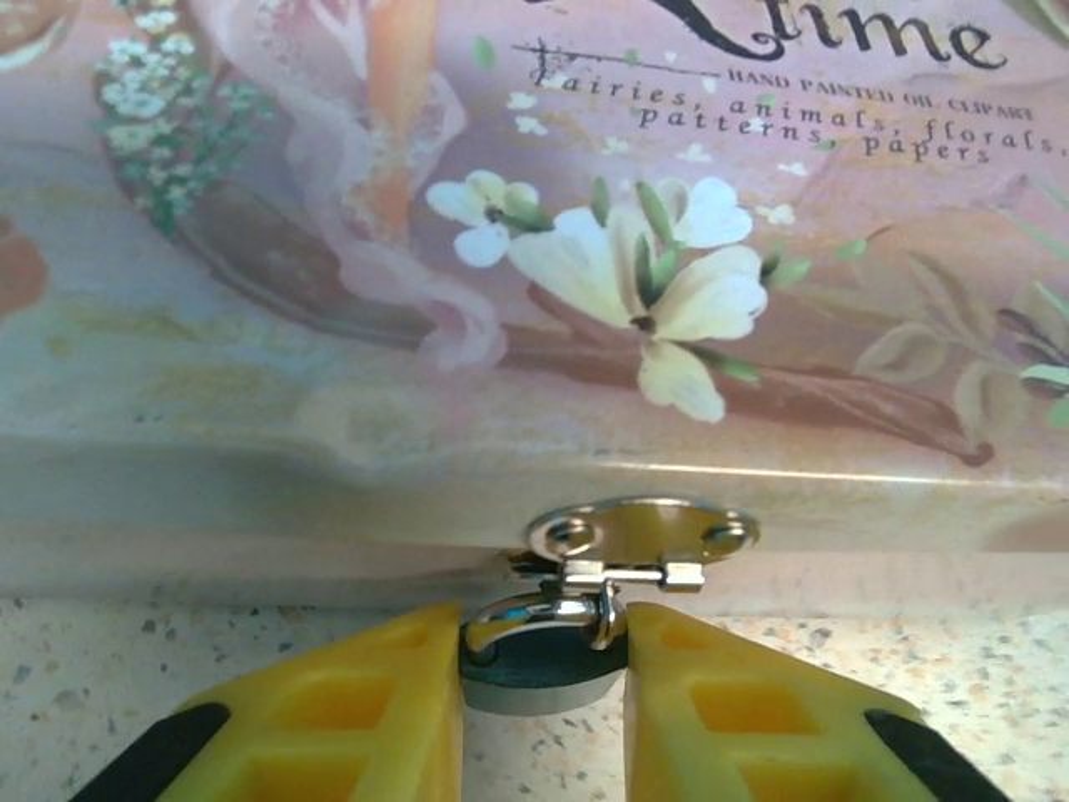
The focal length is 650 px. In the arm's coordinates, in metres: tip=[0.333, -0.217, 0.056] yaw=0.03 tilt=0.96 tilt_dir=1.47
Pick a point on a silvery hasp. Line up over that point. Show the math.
Silvery hasp: pixel (643, 538)
Spot straight below the gripper: (543, 639)
Gap right in the image ≈ 0.004 m
Gap up in the image ≈ 0.006 m
Image right, in the arm's axes = (cos(yaw), sin(yaw)) = (cos(0.03), sin(0.03)) = (1.000, 0.030)
Image up, in the arm's axes = (-sin(yaw), cos(yaw)) = (-0.030, 1.000)
Move = gap right · image right + gap up · image up = 0.004 · (1.000, 0.030) + 0.006 · (-0.030, 1.000) = (0.004, 0.006) m
Goal = tip + move = (0.333, -0.217) + (0.004, 0.006) = (0.337, -0.211) m
Length of the move = √(0.004² + 0.006²) = 0.007 m
Lined up to begin with (within 0.02 m)? 0.007 < 0.02, so yes
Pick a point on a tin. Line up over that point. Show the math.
Tin: pixel (501, 251)
Spot straight below the gripper: (543, 639)
Gap right in the image ≈ -0.012 m
Gap up in the image ≈ 0.032 m
Image right, in the arm's axes = (cos(yaw), sin(yaw)) = (cos(0.03), sin(0.03)) = (1.000, 0.030)
Image up, in the arm's axes = (-sin(yaw), cos(yaw)) = (-0.030, 1.000)
Move = gap right · image right + gap up · image up = -0.012 · (1.000, 0.030) + 0.032 · (-0.030, 1.000) = (-0.013, 0.032) m
Goal = tip + move = (0.333, -0.217) + (-0.013, 0.032) = (0.320, -0.185) m
Length of the move = √((-0.013)² + 0.032²) = 0.035 m
Lined up to begin with (within 0.02 m)? 0.035 ≥ 0.02, so no
